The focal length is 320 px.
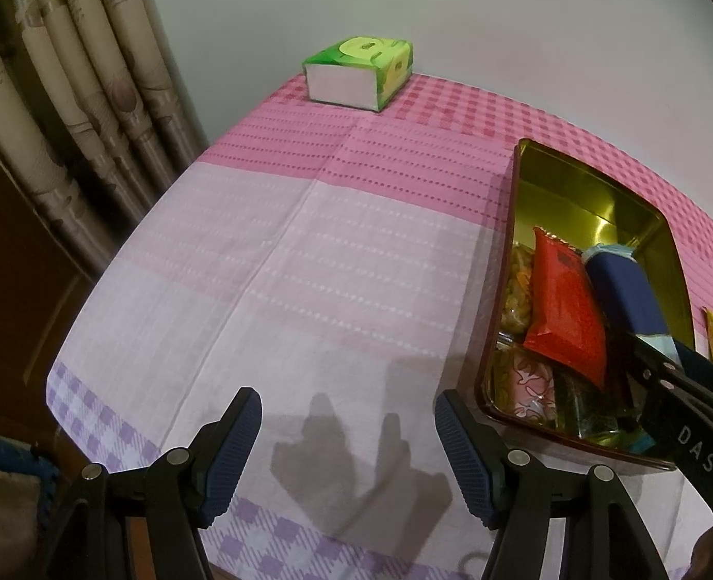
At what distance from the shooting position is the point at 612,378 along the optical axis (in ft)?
0.422

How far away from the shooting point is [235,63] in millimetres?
474

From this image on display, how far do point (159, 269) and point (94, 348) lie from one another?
0.086m

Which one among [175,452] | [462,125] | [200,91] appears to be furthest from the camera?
[200,91]

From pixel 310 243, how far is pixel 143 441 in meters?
0.182

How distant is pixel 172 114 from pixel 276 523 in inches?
30.79

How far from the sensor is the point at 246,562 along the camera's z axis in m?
0.120

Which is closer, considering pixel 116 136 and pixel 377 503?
pixel 377 503

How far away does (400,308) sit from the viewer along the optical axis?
0.200 meters

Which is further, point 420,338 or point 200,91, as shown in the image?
point 200,91

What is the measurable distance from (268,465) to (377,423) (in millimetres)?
66

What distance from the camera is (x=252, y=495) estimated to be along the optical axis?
142 mm

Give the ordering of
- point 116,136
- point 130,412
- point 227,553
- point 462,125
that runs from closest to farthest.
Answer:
point 227,553 < point 130,412 < point 462,125 < point 116,136

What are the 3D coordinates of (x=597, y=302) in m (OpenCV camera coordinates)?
(0.149, 0.005, 0.155)

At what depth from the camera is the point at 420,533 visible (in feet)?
0.430

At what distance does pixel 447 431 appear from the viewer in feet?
0.314

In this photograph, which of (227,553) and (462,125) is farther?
(462,125)

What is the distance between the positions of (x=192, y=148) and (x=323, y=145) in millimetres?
572

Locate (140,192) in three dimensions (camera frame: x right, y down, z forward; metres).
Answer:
(-0.491, -0.233, 0.582)

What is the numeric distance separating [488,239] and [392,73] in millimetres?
237

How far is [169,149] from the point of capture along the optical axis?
2.042 ft

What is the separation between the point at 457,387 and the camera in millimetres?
174

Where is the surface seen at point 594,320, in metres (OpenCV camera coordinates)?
(0.138, 0.015, 0.146)
